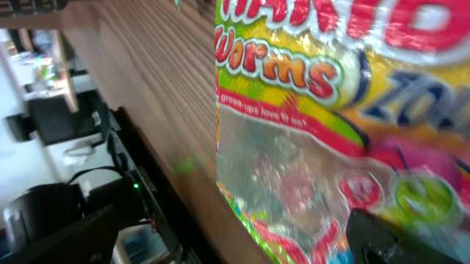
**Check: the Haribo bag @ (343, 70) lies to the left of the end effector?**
No.

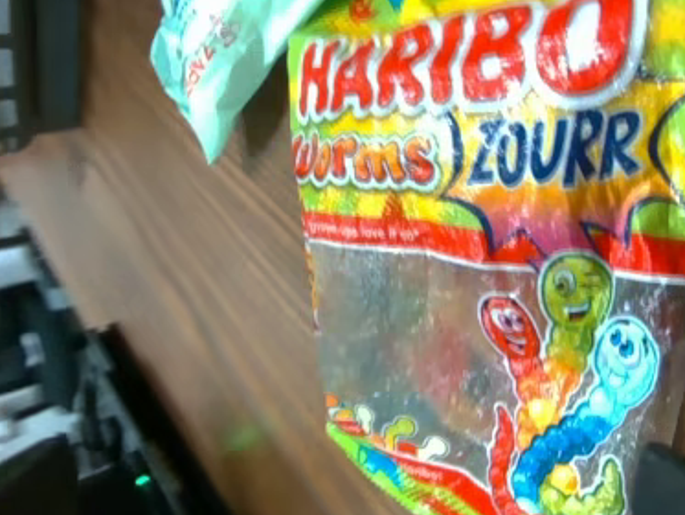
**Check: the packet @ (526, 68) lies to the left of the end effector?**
No.

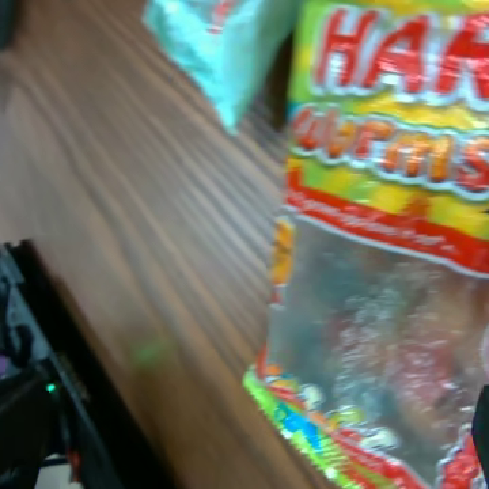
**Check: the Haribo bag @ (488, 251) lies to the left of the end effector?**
No.

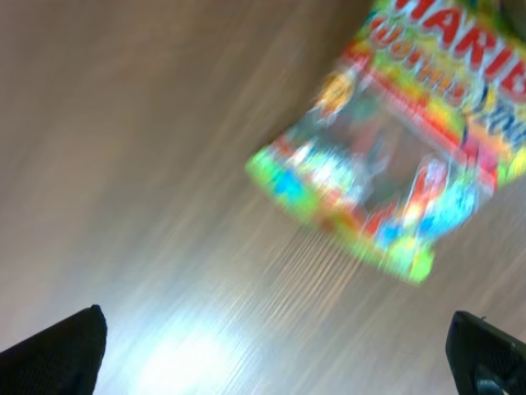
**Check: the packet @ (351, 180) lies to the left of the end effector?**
No.

